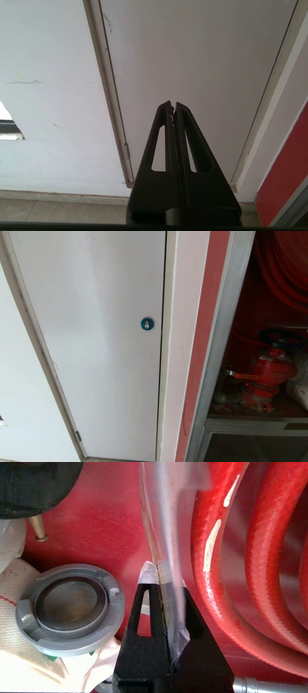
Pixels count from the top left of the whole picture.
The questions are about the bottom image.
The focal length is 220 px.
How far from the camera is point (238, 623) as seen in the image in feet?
0.572

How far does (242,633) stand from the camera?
17.9 cm

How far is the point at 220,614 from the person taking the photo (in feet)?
0.550

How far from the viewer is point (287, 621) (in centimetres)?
16.2

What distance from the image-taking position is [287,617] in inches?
6.33

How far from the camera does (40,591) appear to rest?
213 millimetres

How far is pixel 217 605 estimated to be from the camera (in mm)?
163
